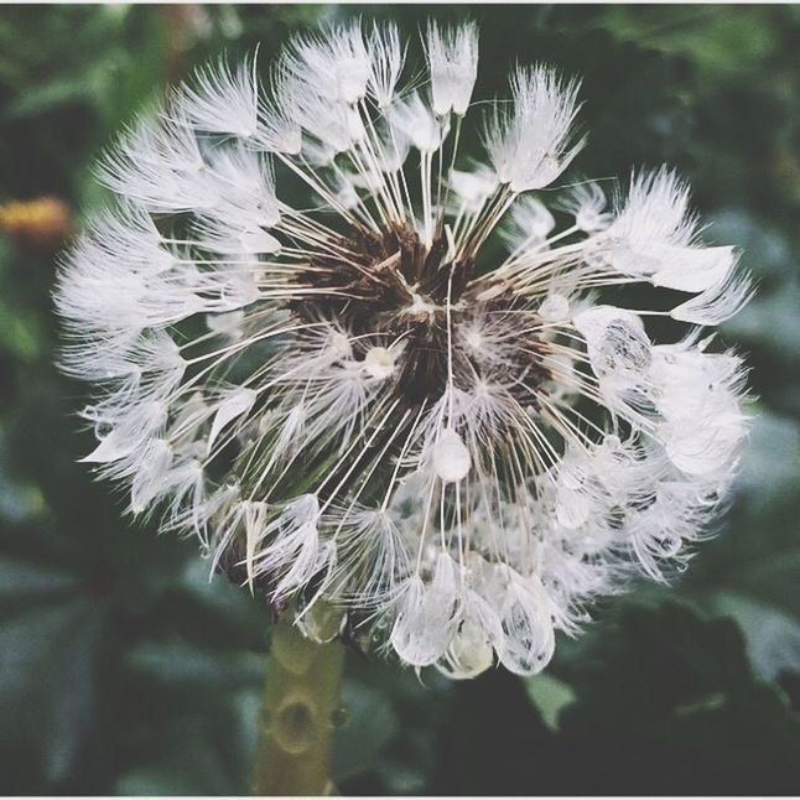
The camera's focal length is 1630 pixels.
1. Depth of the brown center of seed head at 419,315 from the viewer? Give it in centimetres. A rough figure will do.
roughly 9 centimetres
